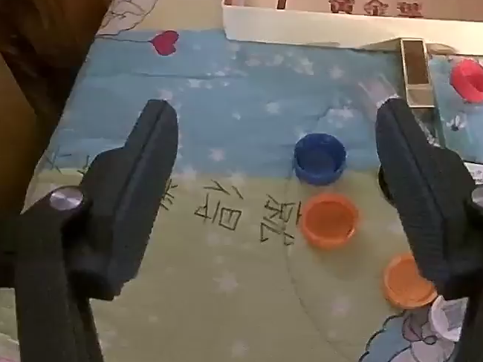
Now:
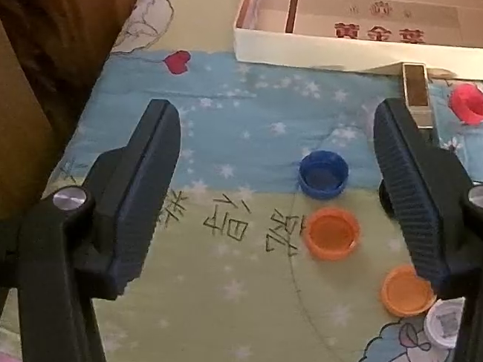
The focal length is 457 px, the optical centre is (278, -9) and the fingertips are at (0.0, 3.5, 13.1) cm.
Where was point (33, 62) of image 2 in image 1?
[12, 47]
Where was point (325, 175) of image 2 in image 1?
[321, 158]
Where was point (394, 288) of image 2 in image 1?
[396, 278]
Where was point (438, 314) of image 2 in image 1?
[442, 305]
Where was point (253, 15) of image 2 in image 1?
out of view
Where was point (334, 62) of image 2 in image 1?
[328, 39]
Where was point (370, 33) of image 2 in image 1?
[366, 6]
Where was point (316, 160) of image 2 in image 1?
[311, 143]
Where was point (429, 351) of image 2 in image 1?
[434, 345]
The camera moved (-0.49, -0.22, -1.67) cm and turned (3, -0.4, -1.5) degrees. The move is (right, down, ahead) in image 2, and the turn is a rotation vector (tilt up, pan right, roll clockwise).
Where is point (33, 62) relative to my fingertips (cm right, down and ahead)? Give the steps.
In image 1: (12, 47)
Lens distortion: too large to triangulate
Depth by eye: about 27.3 cm
Right of the camera: about -16.5 cm
Down from the camera: about 4.8 cm
From the fingertips = (right, down, depth) - fingertips = (-16.5, 4.8, 27.3) - (0.0, 3.5, 13.1) = (-16.5, 1.3, 14.2) cm
Is that point where the fingertips would close? no
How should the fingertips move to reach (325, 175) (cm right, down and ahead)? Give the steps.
In image 1: (321, 158)
Lens distortion: too large to triangulate
Depth by eye: about 26.7 cm
Right of the camera: about 2.9 cm
Down from the camera: about 11.5 cm
From the fingertips = (right, down, depth) - fingertips = (2.9, 11.5, 26.7) - (0.0, 3.5, 13.1) = (2.9, 8.0, 13.6) cm
Is that point where the fingertips would close? no
